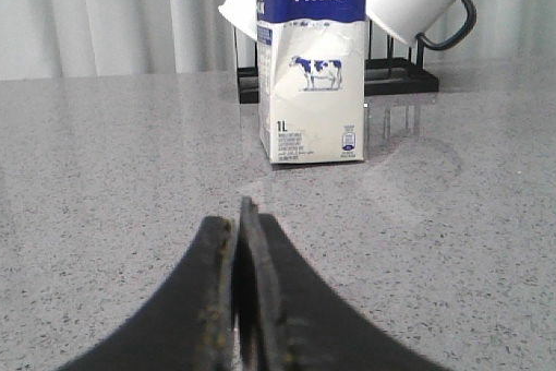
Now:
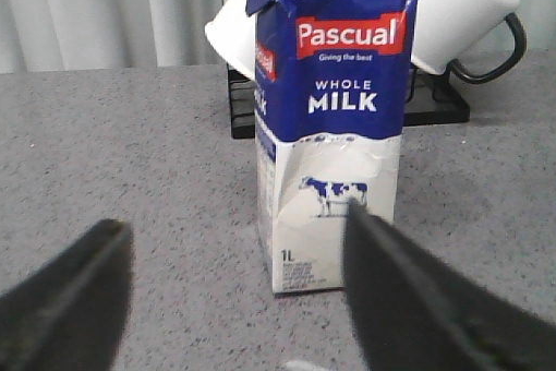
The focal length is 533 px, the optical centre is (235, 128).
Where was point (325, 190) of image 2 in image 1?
[309, 67]
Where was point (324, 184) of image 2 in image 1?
[308, 62]
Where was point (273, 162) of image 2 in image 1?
[269, 45]
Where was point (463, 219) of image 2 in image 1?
[429, 135]
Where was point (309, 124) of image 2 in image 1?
[295, 10]
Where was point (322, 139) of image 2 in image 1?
[305, 24]
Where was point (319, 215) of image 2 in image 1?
[306, 89]
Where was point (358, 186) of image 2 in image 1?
[334, 62]
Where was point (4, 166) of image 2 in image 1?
[49, 120]
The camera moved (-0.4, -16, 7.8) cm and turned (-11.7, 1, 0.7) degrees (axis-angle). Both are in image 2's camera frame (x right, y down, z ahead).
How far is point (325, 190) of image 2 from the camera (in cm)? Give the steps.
In image 1: (309, 67)
Lens distortion: small
Without the rotation = (309, 67) rotated by (11.7, -1, -0.7) degrees = (301, -48)
Parallax in y = -48 - 190 = -238 px
Pixels from centre = -48 - 128 = -176 px
Depth = (focal length * move down - pixels from centre * move ahead) / parallax = (533 * (-16) - (-176) * 7.8) / (-238) = (-8528 - (-1372.8)) / (-238) = -7155.2 / (-238) = 30.1 cm
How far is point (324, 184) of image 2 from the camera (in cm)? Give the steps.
In image 1: (308, 62)
Lens distortion: small
Without the rotation = (308, 62) rotated by (11.7, -1, -0.7) degrees = (300, -54)
Parallax in y = -54 - 184 = -238 px
Pixels from centre = -54 - 128 = -182 px
Depth = (focal length * move down - pixels from centre * move ahead) / parallax = (533 * (-16) - (-182) * 7.8) / (-238) = (-8528 - (-1419.6)) / (-238) = -7108.4 / (-238) = 29.9 cm
